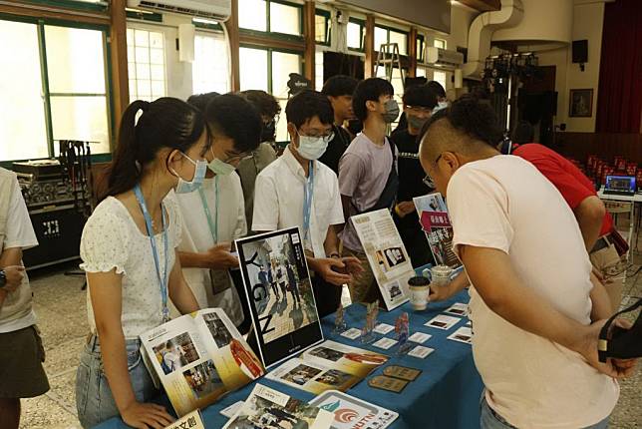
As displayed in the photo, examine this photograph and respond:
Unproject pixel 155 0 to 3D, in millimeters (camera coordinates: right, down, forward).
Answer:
(-1585, -2042, 5145)

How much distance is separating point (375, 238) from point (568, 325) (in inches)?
44.8

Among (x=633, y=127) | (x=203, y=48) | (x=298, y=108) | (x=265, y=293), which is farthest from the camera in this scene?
(x=633, y=127)

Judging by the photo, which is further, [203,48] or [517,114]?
[517,114]

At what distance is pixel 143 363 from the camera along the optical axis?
1.38 metres

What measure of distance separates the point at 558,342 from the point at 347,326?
984mm

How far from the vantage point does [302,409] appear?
1.26m

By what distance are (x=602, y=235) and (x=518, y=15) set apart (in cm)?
984

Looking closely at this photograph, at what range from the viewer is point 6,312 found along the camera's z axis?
1871mm

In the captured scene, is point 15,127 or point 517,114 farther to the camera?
point 517,114

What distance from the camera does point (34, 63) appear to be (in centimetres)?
494

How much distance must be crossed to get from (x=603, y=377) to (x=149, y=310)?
1062 millimetres

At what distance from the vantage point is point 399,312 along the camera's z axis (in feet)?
6.75

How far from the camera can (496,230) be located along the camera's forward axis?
0.99 m

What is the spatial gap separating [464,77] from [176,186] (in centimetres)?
1085

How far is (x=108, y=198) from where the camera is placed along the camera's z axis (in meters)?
1.33

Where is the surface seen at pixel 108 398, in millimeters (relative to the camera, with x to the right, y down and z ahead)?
(-533, 461, 1349)

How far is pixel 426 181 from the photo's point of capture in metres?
2.99

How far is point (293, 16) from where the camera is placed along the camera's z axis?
7383 mm

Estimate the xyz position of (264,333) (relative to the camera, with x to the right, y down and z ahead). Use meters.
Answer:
(-0.17, 0.35, 1.58)

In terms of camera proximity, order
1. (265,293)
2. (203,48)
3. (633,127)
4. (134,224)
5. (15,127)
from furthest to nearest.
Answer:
(633,127)
(203,48)
(15,127)
(265,293)
(134,224)

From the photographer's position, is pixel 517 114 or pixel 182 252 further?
pixel 517 114

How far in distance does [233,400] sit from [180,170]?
24.4 inches
